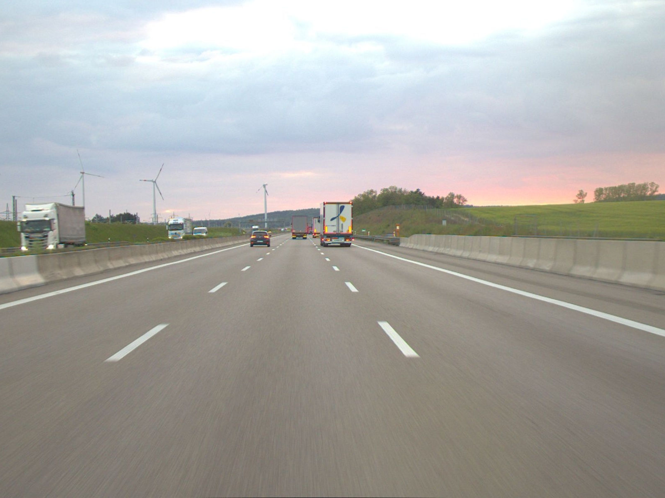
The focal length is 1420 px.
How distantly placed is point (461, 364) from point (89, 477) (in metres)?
8.06

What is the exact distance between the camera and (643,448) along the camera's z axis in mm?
10154

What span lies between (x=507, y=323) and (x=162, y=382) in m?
10.1

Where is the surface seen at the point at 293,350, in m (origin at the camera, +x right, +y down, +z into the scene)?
(-0.50, 1.30, 18.20)

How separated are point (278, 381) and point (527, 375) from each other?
2693 mm

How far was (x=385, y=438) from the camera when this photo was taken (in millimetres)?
10531

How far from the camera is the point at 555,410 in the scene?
1224 cm

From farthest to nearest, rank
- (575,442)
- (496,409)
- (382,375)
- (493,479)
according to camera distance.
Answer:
(382,375) > (496,409) > (575,442) > (493,479)

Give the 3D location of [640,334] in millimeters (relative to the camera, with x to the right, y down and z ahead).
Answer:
(4471, 1236, 20765)

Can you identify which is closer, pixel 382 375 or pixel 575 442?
pixel 575 442

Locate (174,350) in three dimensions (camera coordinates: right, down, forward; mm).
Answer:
(-2032, 1291, 18293)

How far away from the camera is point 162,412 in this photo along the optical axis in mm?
12049

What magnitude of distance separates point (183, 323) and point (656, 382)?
10554 millimetres

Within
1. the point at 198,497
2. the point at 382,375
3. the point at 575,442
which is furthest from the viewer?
the point at 382,375

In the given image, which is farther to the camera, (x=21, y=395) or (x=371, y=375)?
(x=371, y=375)

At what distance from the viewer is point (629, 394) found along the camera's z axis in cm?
1343

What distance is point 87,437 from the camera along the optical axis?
10.7 meters

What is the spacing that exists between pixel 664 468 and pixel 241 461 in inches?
109

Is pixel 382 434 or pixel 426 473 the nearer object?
pixel 426 473

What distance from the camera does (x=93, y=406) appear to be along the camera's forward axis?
12.4 metres

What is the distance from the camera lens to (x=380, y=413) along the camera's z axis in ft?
39.7

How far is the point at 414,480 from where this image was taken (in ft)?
28.9

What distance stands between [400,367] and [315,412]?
3974 mm
